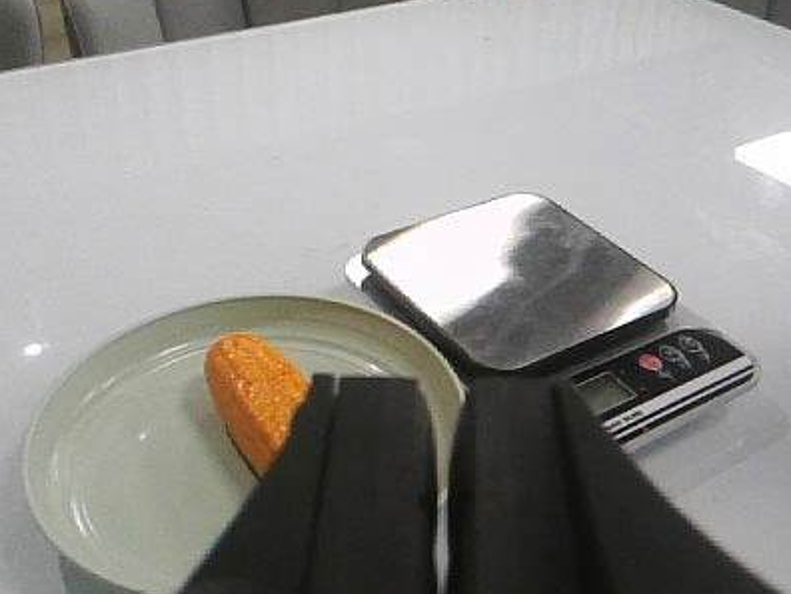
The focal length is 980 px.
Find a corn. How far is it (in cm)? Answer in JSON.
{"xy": [258, 393], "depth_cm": 44.3}
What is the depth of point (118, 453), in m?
0.454
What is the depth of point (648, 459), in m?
0.478
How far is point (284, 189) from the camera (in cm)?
69.8
